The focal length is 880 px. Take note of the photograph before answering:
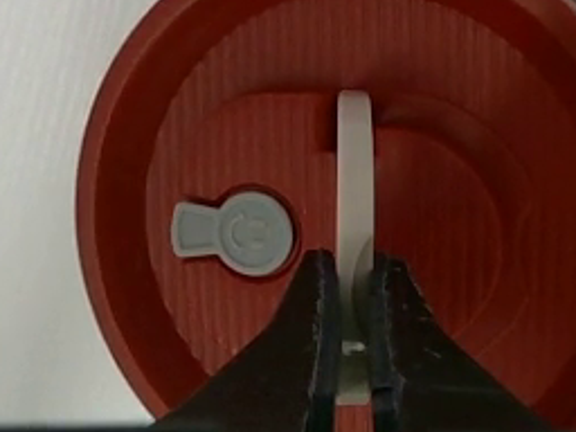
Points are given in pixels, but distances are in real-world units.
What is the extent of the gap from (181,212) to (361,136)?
0.046m

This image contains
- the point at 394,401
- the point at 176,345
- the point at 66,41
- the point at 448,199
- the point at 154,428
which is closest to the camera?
the point at 154,428

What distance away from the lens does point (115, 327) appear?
0.611 ft

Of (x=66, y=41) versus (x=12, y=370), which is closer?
(x=66, y=41)

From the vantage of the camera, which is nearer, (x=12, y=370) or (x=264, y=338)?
(x=264, y=338)

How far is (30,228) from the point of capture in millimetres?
281

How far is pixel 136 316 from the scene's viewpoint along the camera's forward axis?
0.189 metres

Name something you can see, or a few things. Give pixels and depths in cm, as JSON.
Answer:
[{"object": "red lid", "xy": [552, 160], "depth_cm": 16.1}]

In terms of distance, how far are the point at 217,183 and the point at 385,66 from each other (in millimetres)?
43

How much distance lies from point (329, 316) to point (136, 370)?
8.0 cm

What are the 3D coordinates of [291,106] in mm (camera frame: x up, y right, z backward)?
(22, 1, -174)

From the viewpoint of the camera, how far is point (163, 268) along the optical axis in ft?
0.629

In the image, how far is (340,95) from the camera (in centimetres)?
16.8

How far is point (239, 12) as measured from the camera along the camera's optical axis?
0.566 ft

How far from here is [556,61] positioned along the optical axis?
0.509 feet

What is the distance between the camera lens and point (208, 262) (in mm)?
187

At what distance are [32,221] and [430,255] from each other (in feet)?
0.499

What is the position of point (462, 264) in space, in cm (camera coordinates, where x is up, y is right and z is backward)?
(-0.9, 3.4, -17.0)
